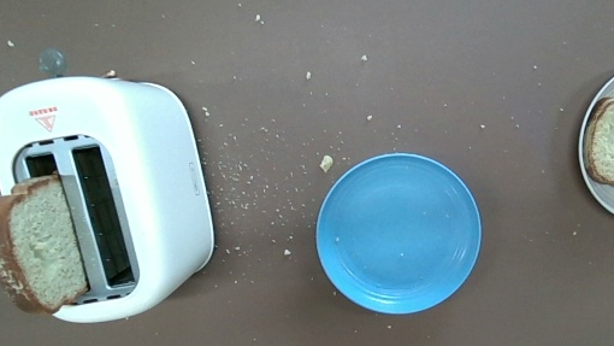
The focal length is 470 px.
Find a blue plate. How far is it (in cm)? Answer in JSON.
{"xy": [399, 221], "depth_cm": 57.5}
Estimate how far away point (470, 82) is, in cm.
55.5
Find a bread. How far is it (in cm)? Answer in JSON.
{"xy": [33, 248], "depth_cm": 36.5}
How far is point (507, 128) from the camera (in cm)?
56.4
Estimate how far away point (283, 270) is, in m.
0.59
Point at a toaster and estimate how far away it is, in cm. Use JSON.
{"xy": [116, 138], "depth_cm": 40.0}
